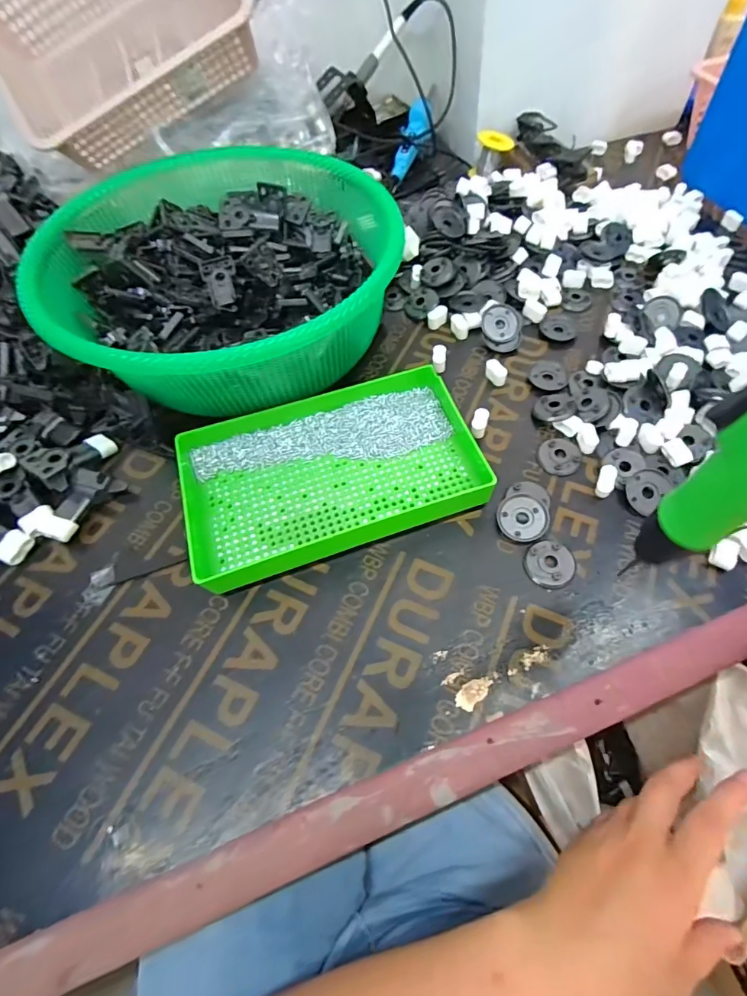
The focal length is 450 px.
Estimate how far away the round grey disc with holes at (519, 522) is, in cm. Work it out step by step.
Edge pixels: (495, 519), (549, 519)
True size ≈ 4.7 cm
Apparent size = 549 − 495 = 54 px
Depth = focal length × true size / apparent size = 450 × 4.7 / 54 = 39.2 cm
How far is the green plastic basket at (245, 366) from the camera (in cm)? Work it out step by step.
Edge pixels: (15, 276), (394, 276)
True size ≈ 38.6 cm
Apparent size = 394 − 15 = 379 px
Depth = focal length × true size / apparent size = 450 × 38.6 / 379 = 45.8 cm
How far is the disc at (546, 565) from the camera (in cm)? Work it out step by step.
Edge pixels: (523, 565), (576, 565)
True size ≈ 4.4 cm
Apparent size = 576 − 523 = 53 px
Depth = focal length × true size / apparent size = 450 × 4.4 / 53 = 37.4 cm
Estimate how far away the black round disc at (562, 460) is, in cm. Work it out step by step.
Edge pixels: (536, 457), (582, 457)
True size ≈ 4.3 cm
Apparent size = 582 − 536 = 46 px
Depth = focal length × true size / apparent size = 450 × 4.3 / 46 = 42.1 cm
